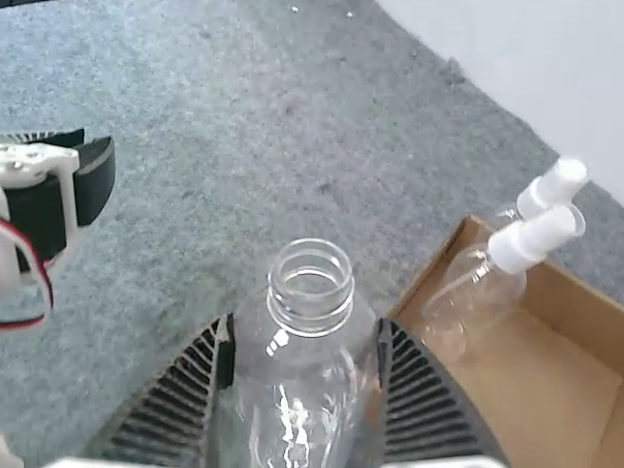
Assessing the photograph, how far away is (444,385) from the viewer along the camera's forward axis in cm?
9.9

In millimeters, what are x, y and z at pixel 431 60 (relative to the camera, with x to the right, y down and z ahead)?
(132, -192, 516)

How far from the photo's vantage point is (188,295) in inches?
12.57

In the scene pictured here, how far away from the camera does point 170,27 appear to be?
1.584 ft

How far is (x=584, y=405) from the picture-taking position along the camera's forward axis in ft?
1.039

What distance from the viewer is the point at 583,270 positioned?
1.322 ft

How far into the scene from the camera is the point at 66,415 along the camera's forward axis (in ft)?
0.878

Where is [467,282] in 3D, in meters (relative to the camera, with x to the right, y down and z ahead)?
(0.095, 0.030, 0.283)

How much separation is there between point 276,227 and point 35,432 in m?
0.194

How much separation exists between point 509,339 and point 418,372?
27.2 centimetres

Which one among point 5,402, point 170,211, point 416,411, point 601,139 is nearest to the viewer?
point 416,411

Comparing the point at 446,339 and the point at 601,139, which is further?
the point at 601,139

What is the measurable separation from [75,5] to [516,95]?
476 mm

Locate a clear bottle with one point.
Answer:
[310, 300]

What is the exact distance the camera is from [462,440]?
84 millimetres

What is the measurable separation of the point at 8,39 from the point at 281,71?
0.254 metres

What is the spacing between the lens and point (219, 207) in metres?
0.360

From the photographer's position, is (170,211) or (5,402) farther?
(170,211)
